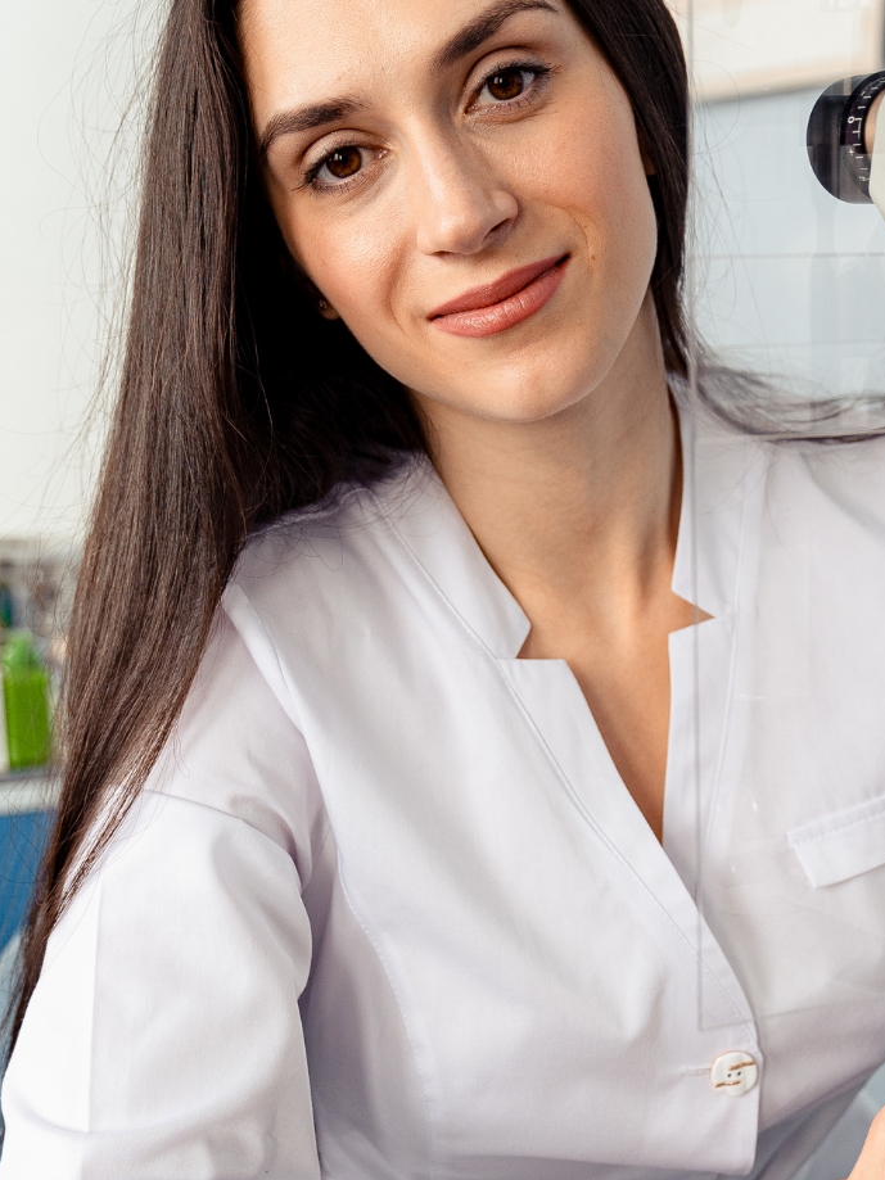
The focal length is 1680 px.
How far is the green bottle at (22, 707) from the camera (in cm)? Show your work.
Endpoints: (21, 628), (30, 767)
Physical size: about 18.6 cm
Size in the image = sqrt((30 - 21)^2 + (767 - 628)^2) = 139 px
Distance = focal length * physical size / size in the image = 1680 * 18.6 / 139 = 224.8 cm
